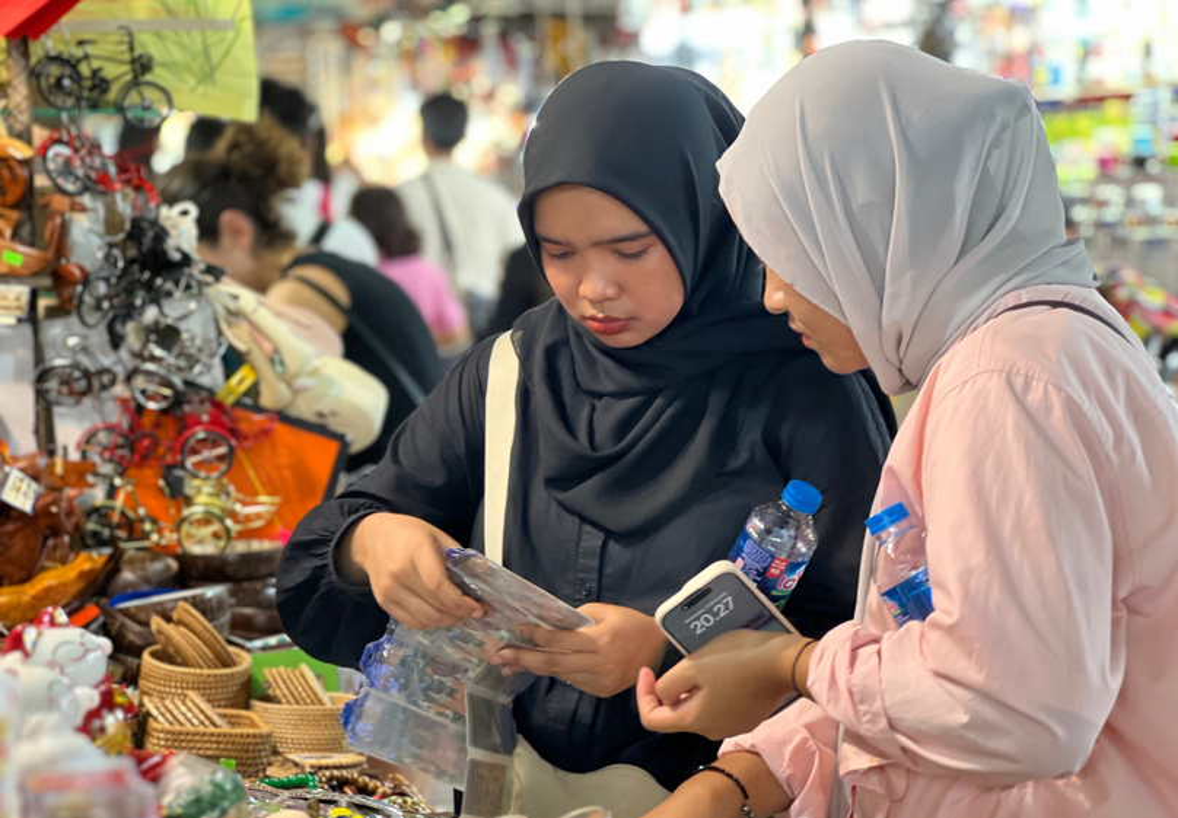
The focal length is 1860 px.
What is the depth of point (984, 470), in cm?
139.4
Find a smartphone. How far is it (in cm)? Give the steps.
Position in the image: (716, 608)
Opposite edges: (655, 617), (771, 602)
Apparent span = sqrt((771 - 655)^2 + (617 - 602)^2) = 117 px
Physical span: about 10.0 cm
Depth = focal length * physical span / apparent span = 1860 * 10.0 / 117 = 159.0 cm
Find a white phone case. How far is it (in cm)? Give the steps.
Position in the image: (704, 583)
Opposite edges: (659, 605), (763, 594)
Apparent span = sqrt((763 - 659)^2 + (605 - 594)^2) = 105 px
Physical span: about 8.8 cm
Depth = focal length * physical span / apparent span = 1860 * 8.8 / 105 = 155.9 cm
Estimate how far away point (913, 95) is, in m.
1.513
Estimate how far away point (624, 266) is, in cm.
175.7
